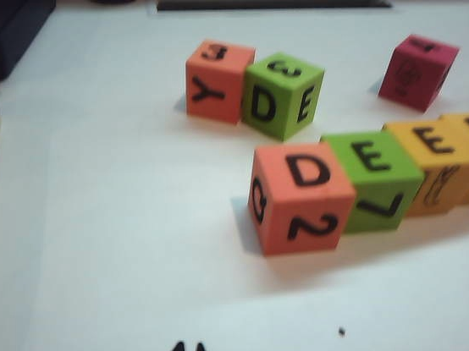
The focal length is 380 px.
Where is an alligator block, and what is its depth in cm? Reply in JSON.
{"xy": [440, 161], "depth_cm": 25.1}
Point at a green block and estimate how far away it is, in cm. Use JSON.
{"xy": [375, 179], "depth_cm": 23.5}
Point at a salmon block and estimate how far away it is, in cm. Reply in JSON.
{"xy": [299, 199], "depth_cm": 21.9}
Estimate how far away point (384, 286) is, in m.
0.240
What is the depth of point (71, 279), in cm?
23.2
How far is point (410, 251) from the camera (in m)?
0.261
